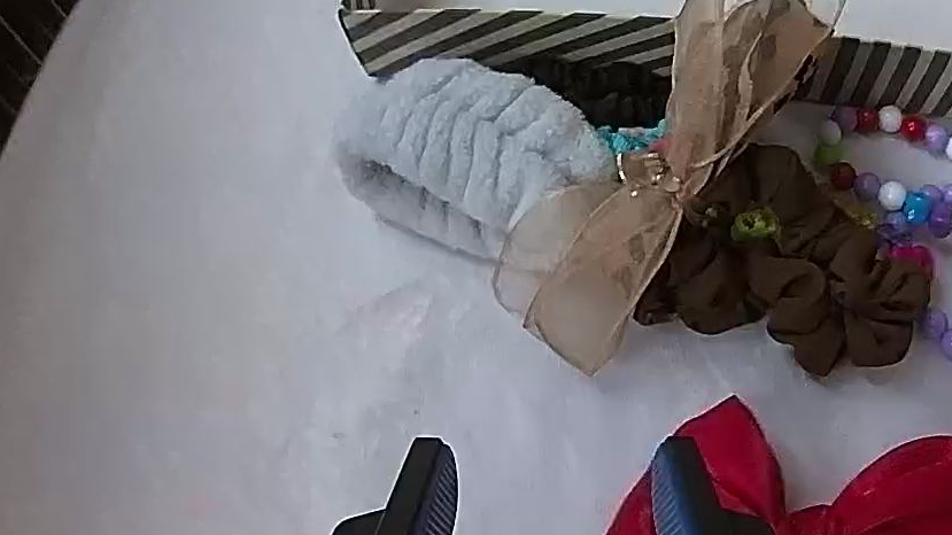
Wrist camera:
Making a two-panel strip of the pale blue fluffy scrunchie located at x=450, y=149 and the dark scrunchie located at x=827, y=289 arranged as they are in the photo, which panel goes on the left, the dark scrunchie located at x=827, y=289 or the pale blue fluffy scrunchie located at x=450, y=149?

The pale blue fluffy scrunchie

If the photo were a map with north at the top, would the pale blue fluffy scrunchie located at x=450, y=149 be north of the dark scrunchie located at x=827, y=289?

Yes

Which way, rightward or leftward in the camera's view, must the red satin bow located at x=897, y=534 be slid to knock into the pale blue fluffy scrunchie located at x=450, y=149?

Leftward

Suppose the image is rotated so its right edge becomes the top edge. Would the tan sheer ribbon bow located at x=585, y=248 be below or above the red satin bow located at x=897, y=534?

Below

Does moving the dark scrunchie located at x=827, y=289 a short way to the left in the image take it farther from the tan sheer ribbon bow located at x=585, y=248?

No

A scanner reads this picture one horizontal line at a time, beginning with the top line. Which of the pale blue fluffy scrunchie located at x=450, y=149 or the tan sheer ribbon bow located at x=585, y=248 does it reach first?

The pale blue fluffy scrunchie

